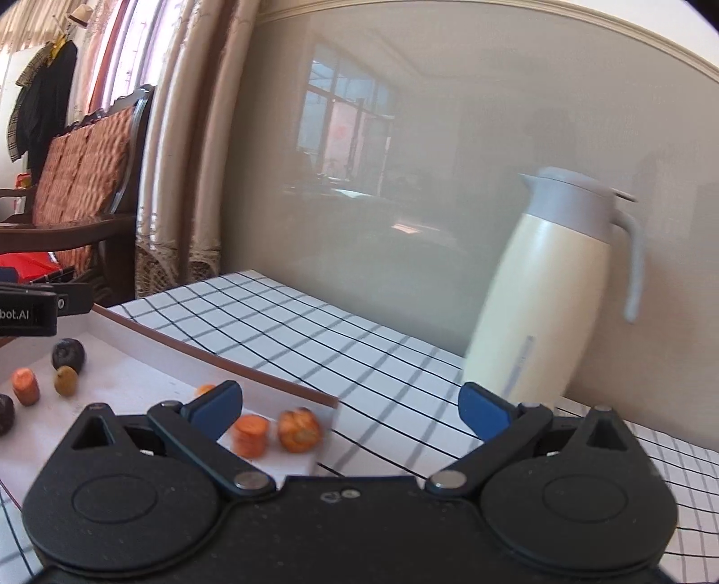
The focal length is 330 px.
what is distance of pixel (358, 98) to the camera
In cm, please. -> 46.5 centimetres.
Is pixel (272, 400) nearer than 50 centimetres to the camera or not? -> yes
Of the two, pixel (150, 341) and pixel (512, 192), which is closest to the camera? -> Should be pixel (150, 341).
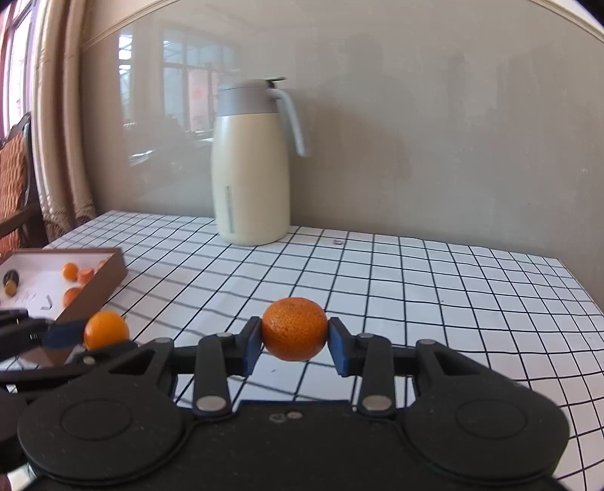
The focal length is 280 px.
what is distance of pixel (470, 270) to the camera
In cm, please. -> 38.6 centimetres.
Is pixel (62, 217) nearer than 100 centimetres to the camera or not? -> yes
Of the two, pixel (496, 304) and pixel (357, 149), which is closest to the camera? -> Should be pixel (496, 304).
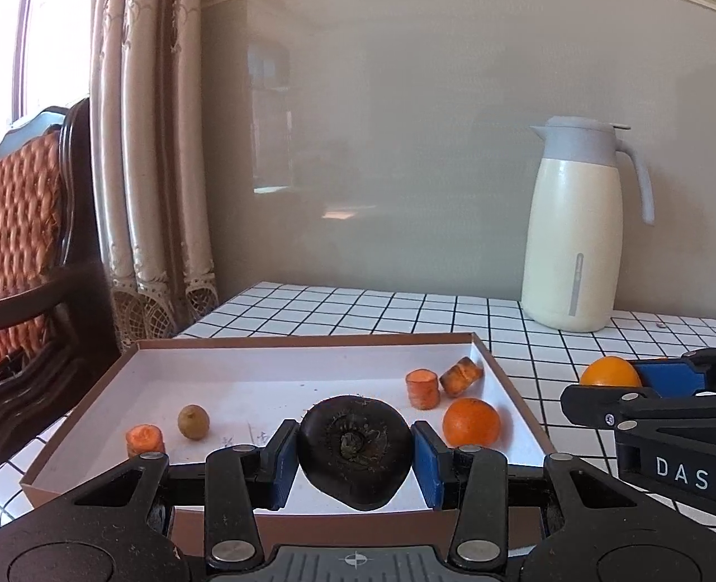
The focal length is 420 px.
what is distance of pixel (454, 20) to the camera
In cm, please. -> 53.3 centimetres.
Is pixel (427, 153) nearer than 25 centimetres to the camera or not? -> no
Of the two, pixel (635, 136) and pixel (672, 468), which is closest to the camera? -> Should be pixel (672, 468).
